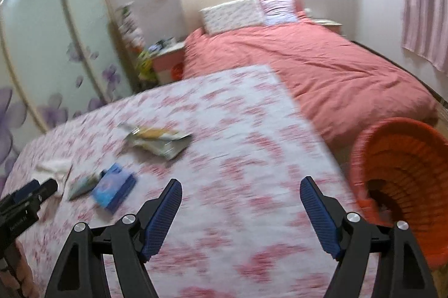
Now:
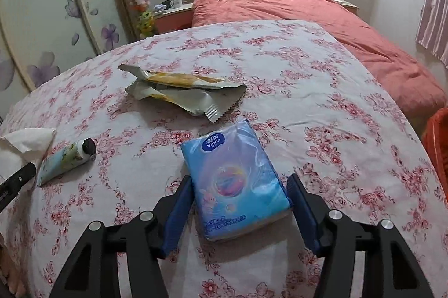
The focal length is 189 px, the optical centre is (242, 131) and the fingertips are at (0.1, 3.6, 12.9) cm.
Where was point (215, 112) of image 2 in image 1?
[171, 153]
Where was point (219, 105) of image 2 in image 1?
[174, 149]
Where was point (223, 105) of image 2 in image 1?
[177, 149]
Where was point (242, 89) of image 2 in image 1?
[190, 137]
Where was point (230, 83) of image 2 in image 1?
[182, 134]
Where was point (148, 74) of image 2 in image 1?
[137, 129]
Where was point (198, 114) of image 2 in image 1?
[163, 155]
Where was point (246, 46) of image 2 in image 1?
[202, 101]
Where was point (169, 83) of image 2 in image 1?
[147, 136]
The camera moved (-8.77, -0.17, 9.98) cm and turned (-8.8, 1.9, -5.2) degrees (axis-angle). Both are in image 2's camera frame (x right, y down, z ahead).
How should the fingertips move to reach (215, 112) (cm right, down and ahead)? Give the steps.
Same point in image 1: (171, 153)
Lens distortion: too large to triangulate
Depth by eye ≈ 15.4 cm
Right of the camera = (x − centre x) × depth / focal length = (215 − 242) × 15.4 / 189 = -2.2 cm
Down from the camera = (y − centre y) × depth / focal length = (112 − 131) × 15.4 / 189 = -1.5 cm
Offset = (right, down, depth) − fingertips = (-2.2, -1.5, 15.4) − (0.1, 3.6, 12.9) = (-2.3, -5.1, 2.5) cm
Would the fingertips close on that exact spot? no
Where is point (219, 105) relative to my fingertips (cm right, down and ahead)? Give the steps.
Same point in image 1: (174, 149)
Lens distortion: too large to triangulate
Depth by eye ≈ 15.7 cm
Right of the camera = (x − centre x) × depth / focal length = (219 − 242) × 15.7 / 189 = -1.9 cm
Down from the camera = (y − centre y) × depth / focal length = (105 − 131) × 15.7 / 189 = -2.2 cm
Offset = (right, down, depth) − fingertips = (-1.9, -2.2, 15.7) − (0.1, 3.6, 12.9) = (-2.0, -5.8, 2.8) cm
Would the fingertips close on that exact spot? no
